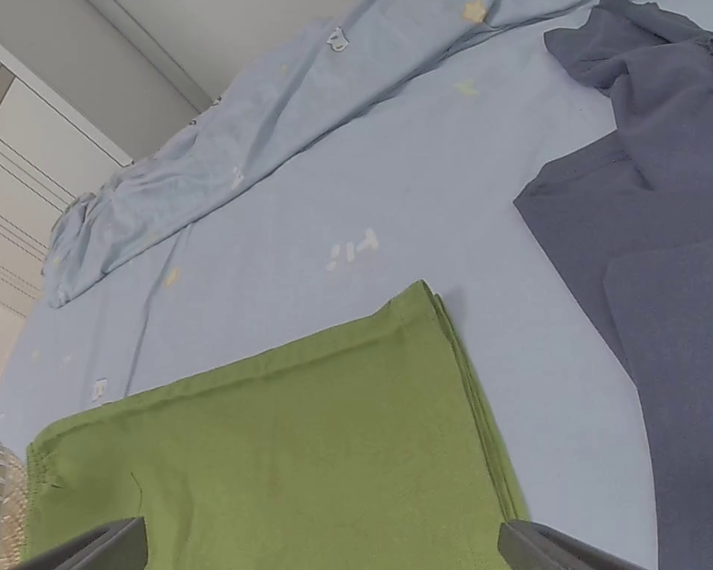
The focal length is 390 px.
Which would the camera see as farther away: the spot at pixel (563, 78) or the spot at pixel (652, 195)? Of the spot at pixel (563, 78) and the spot at pixel (652, 195), the more remote from the camera is the spot at pixel (563, 78).
Distance from camera to the spot at pixel (432, 287): does it exceed 70 centimetres? Yes or no? no
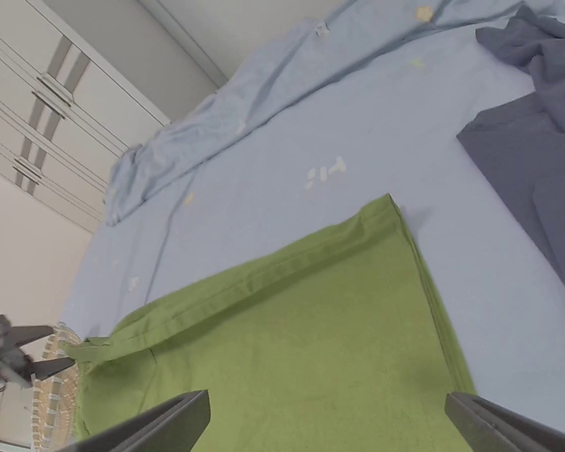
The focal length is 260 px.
Which would the camera see as farther away: the spot at pixel (136, 132) or the spot at pixel (321, 374)? Of the spot at pixel (136, 132) and the spot at pixel (321, 374), the more remote from the camera is the spot at pixel (136, 132).
Distance from camera to the spot at pixel (426, 404): does it exceed 23 centimetres? Yes or no? no
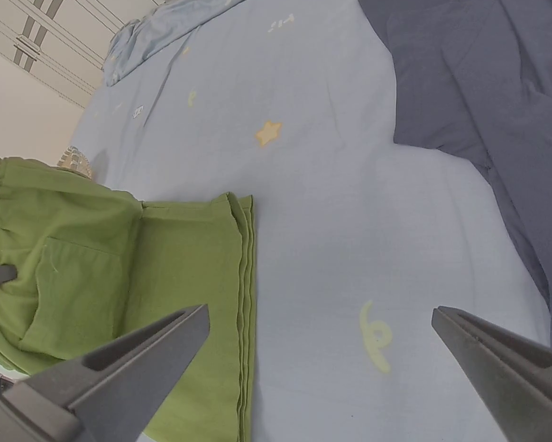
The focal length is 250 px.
Which would the camera see as farther away: the spot at pixel (414, 289) or the spot at pixel (217, 310)? Of the spot at pixel (414, 289) and the spot at pixel (217, 310), the more remote from the camera is the spot at pixel (217, 310).
Distance from camera to the spot at pixel (331, 212): does it exceed 40 centimetres? Yes or no? no
